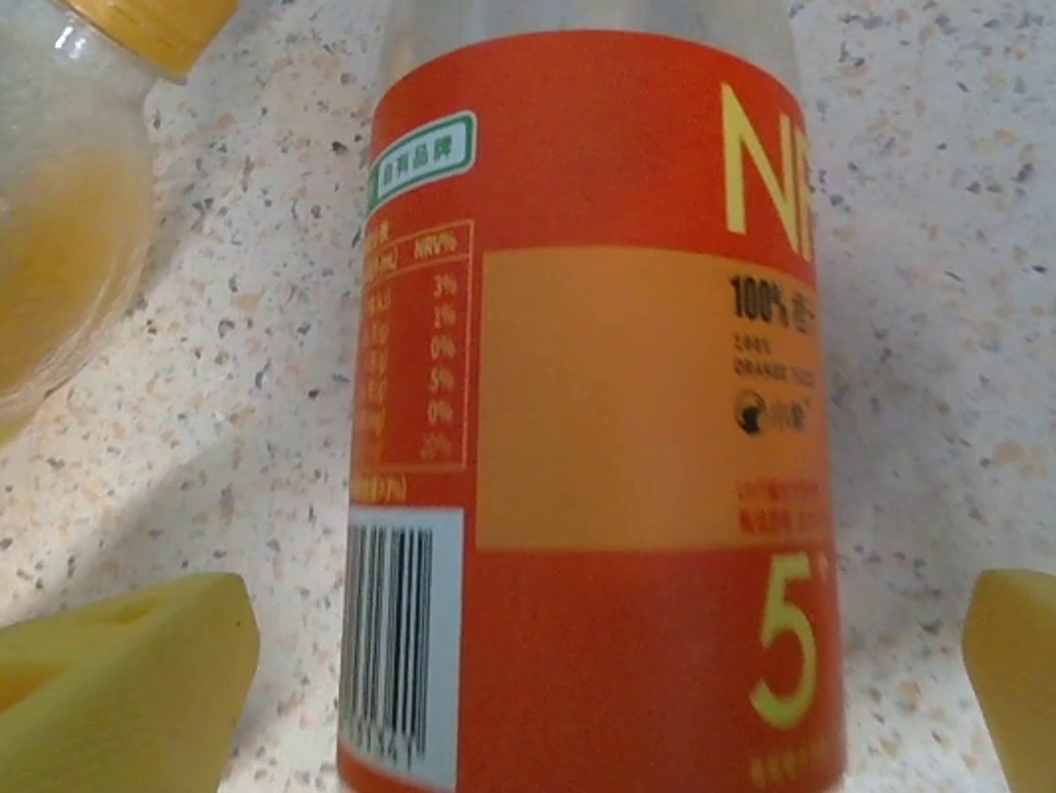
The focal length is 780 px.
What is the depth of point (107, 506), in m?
0.15
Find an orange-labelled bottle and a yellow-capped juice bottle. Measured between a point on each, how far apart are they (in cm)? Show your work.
Orange-labelled bottle: pixel (593, 399), depth ≈ 7.2 cm
Yellow-capped juice bottle: pixel (48, 102), depth ≈ 11.9 cm
Gap in the image plane ≈ 9.4 cm
Depth gap = 11.9 − 7.2 = 4.7 cm
Straight-line distance = √(gap in the image plane² + depth gap²) = √(9.4² + 4.7²) = 10.5 cm
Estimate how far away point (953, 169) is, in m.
0.13
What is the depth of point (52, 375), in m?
0.13
